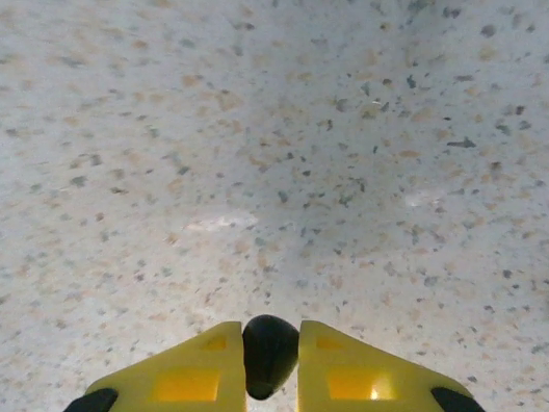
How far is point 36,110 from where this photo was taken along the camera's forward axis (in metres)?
0.10

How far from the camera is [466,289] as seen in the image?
0.347 feet

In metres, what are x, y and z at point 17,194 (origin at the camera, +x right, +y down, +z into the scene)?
(-0.076, -0.003, 0.117)

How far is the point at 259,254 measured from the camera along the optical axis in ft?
0.37

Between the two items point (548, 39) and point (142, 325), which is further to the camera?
point (142, 325)

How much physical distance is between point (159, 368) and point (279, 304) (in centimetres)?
5.4

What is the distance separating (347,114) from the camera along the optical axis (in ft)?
0.29

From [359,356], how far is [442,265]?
42 mm

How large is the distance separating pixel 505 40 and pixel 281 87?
44mm

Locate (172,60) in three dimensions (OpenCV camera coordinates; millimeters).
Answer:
(-23, -32, 88)

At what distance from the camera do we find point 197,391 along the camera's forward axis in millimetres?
73

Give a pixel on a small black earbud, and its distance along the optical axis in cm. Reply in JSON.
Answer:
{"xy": [269, 356], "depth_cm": 8.9}

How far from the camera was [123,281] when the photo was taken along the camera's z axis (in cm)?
12.8

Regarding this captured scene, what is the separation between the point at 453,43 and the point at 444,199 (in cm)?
3.4

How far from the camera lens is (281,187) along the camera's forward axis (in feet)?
0.33

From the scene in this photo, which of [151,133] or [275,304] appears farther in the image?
[275,304]

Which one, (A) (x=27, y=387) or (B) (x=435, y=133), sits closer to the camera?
(B) (x=435, y=133)

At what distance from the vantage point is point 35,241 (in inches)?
4.95
